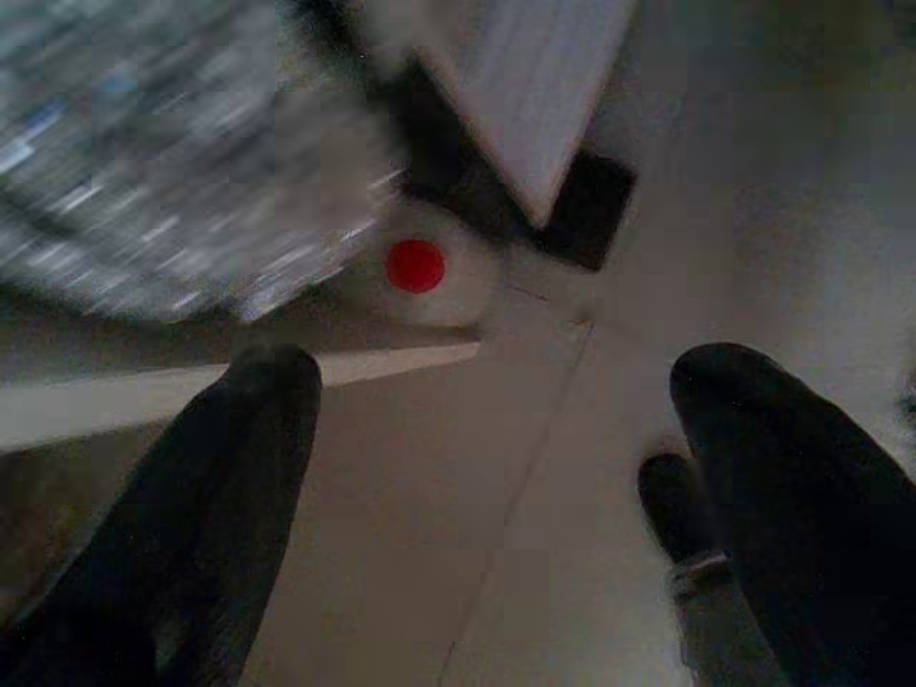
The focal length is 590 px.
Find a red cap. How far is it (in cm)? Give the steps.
Location: (420, 265)
Edge pixels: (387, 266), (445, 266)
Apparent span = 445 − 387 = 58 px
Physical span ≈ 5.1 cm
Depth = focal length × physical span / apparent span = 590 × 5.1 / 58 = 51.9 cm
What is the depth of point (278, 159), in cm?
13.5
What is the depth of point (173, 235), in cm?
13.3
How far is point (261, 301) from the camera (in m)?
0.167
